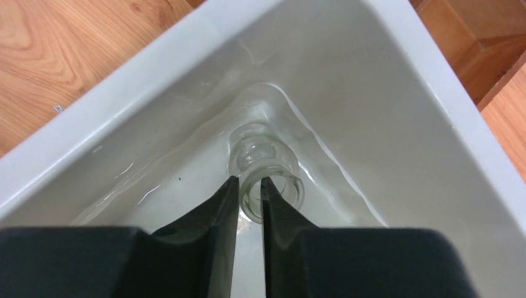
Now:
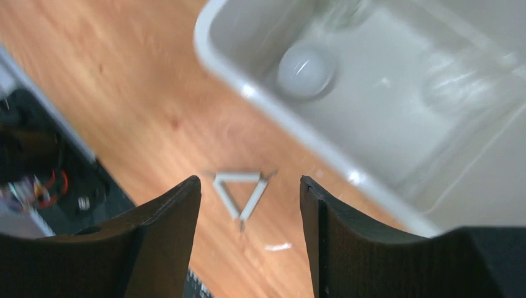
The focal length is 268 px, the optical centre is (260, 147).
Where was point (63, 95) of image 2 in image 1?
out of view
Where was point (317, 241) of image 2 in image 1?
on the gripper
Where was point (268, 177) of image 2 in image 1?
out of view
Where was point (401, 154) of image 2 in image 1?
out of view
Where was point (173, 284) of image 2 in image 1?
on the gripper
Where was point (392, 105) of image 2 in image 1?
out of view
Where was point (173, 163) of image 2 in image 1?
out of view
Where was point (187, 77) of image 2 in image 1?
out of view
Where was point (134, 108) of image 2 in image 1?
out of view
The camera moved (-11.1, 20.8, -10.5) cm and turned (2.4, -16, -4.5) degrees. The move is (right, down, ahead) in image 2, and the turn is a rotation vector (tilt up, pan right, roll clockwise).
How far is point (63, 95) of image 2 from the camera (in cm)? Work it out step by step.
Match in image 1: out of view, so can't triangulate
Depth by eye ≈ 37.0 cm
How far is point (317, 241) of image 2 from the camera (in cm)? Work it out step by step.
Match in image 1: it moves with the camera, so can't triangulate
Depth by eye ≈ 9.9 cm
